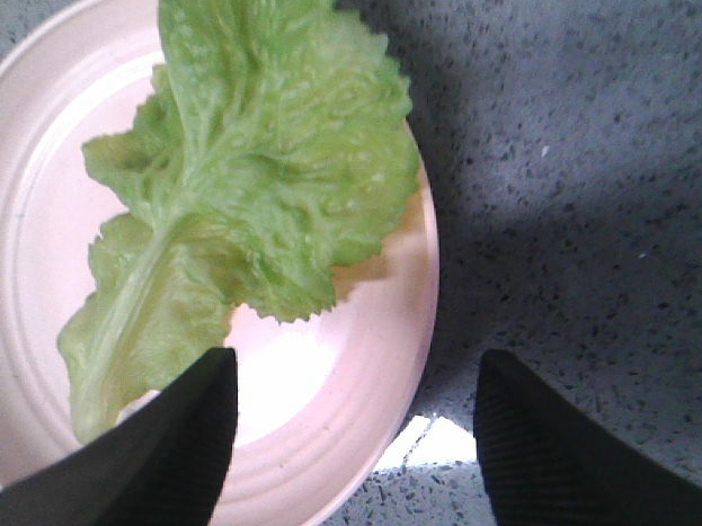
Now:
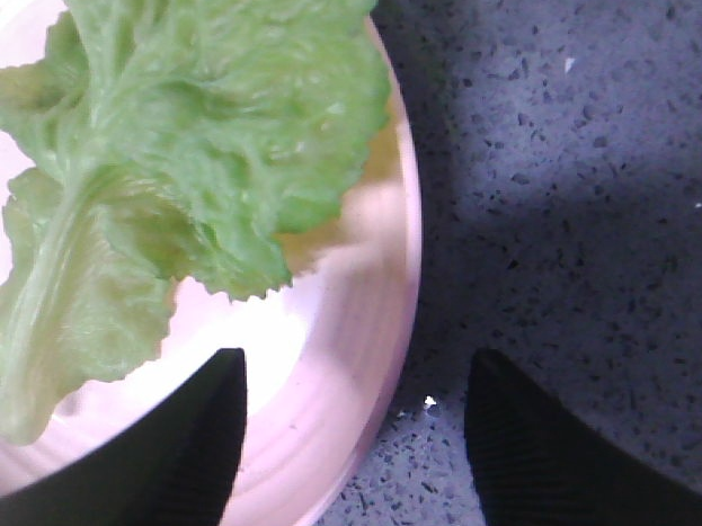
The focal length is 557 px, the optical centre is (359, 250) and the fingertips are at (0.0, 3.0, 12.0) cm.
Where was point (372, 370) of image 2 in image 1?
[394, 379]
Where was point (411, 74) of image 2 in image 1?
[427, 153]
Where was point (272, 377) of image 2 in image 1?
[306, 388]
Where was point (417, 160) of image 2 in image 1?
[436, 215]
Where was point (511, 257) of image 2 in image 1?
[503, 292]
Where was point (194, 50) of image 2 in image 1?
[272, 132]
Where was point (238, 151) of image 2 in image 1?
[302, 205]
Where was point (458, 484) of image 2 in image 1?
[461, 476]
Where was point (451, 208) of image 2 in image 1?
[456, 254]
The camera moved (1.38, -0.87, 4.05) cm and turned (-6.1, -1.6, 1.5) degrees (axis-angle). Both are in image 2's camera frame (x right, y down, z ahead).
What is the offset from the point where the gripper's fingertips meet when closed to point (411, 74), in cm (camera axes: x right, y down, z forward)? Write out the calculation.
In image 1: (427, 153)
Lens distortion: small
Corrected for the turn = (427, 153) rotated by (6.1, 1.6, -1.5) degrees = (441, 88)
Parallax in x = 441 − 411 = 30 px
Pixels from centre = 441 − 359 = 82 px
Depth = (focal length × move right − pixels from centre × move ahead) ÷ parallax = (557 × 1.38 − 82 × 4.05) ÷ 30 = (768.66 − 332.1) ÷ 30 = 436.56 ÷ 30 = 14.6 cm
Right of the camera = (x − centre x) × depth ÷ focal length = (411 − 359) × 14.6 ÷ 557 = 1.4 cm
Down from the camera = (y − centre y) × depth ÷ focal length = (74 − 250) × 14.6 ÷ 557 = -4.6 cm
Offset = (right, down, depth) − fingertips = (1.4, -4.6, 14.6) − (0.0, 3.0, 12.0) = (1.4, -7.6, 2.6) cm
Between the fingers? no
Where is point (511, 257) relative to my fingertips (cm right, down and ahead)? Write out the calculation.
In image 1: (503, 292)
Lens distortion: small
Corrected for the turn = (503, 292) rotated by (6.1, 1.6, -1.5) degrees = (520, 229)
Parallax in y = 229 − 257 = -28 px
Pixels from centre = 229 − 250 = -21 px
Depth = (focal length × move down − pixels from centre × move ahead) ÷ parallax = (557 × (-0.87) − (-21) × 4.05) ÷ (-28) = (-484.59 − (-85.05)) ÷ (-28) = -399.54 ÷ (-28) = 14.3 cm
Right of the camera = (x − centre x) × depth ÷ focal length = (511 − 359) × 14.3 ÷ 557 = 3.9 cm
Down from the camera = (y − centre y) × depth ÷ focal length = (257 − 250) × 14.3 ÷ 557 = 0.2 cm
Offset = (right, down, depth) − fingertips = (3.9, 0.2, 14.3) − (0.0, 3.0, 12.0) = (3.9, -2.8, 2.3) cm
Between the fingers? no
